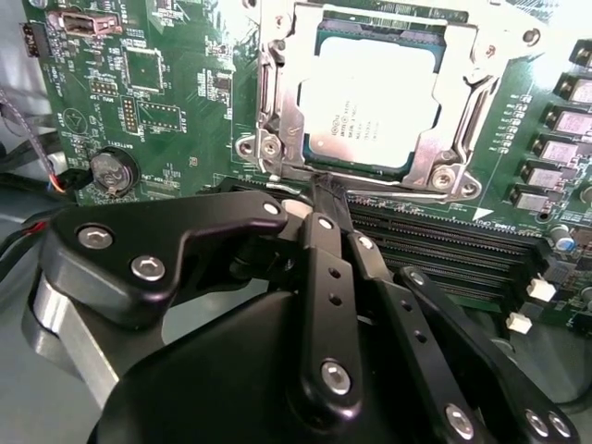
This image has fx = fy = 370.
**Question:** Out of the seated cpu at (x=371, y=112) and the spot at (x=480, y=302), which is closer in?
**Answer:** seated cpu at (x=371, y=112)

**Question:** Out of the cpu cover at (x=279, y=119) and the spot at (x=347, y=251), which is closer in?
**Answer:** spot at (x=347, y=251)

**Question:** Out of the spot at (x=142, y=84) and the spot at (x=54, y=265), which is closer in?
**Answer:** spot at (x=54, y=265)

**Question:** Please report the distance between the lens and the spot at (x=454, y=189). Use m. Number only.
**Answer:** 0.144

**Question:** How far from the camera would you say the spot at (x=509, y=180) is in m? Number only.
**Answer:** 0.142

